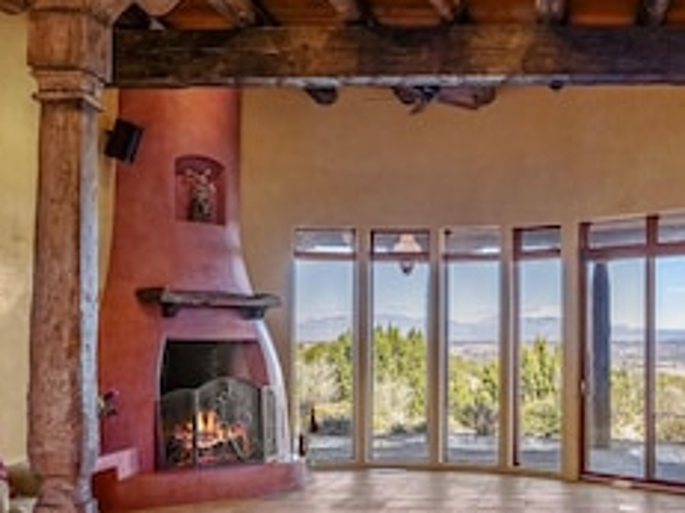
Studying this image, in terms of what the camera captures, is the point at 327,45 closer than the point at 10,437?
Yes

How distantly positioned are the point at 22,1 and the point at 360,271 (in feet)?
27.2

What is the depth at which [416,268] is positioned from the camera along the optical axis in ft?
37.8

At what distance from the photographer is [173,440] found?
9.26 m

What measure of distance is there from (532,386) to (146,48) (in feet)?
19.0

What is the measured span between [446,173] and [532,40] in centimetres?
529

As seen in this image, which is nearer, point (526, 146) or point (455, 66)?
point (455, 66)

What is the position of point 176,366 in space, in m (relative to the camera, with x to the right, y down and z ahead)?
(-1.48, 1.05, 9.54)

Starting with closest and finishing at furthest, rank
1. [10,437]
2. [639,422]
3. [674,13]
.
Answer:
[674,13] → [10,437] → [639,422]

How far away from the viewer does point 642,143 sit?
378 inches

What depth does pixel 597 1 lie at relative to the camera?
18.5 ft

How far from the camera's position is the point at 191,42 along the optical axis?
22.0 feet

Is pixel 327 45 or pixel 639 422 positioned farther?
pixel 639 422

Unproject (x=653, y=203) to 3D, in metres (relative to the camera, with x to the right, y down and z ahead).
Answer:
(3.13, -0.55, 9.43)

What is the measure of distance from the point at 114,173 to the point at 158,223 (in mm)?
569

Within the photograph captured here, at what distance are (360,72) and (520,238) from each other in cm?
508

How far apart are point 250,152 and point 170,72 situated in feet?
16.4

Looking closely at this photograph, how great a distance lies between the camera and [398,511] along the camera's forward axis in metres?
8.46

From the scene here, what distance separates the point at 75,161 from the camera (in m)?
3.21

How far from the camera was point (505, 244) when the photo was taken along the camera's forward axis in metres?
10.9

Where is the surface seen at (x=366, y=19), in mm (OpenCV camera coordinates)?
(184, -1432, 6141)

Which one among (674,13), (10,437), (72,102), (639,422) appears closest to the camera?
(72,102)

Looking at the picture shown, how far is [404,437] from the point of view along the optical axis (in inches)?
448
